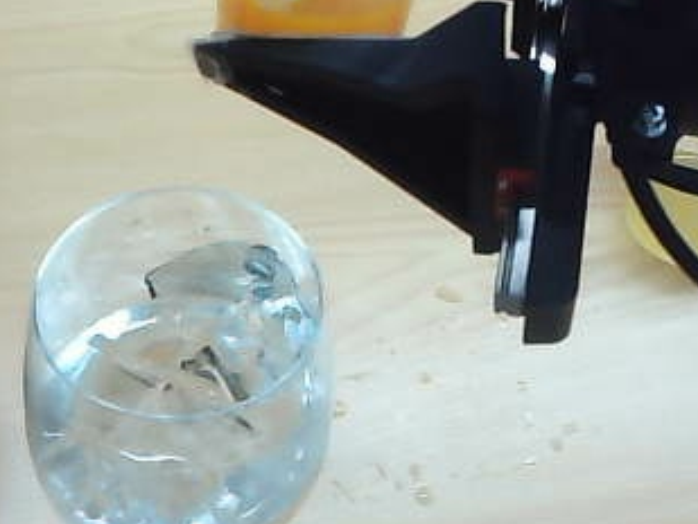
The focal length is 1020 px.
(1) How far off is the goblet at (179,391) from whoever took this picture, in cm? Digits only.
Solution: 25.3
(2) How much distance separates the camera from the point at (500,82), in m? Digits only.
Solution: 0.216
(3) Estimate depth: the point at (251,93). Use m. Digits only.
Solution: 0.253
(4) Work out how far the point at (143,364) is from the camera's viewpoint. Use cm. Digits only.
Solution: 24.9
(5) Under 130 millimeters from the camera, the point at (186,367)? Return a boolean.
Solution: False
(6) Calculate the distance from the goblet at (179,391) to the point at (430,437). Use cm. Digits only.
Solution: 20.9
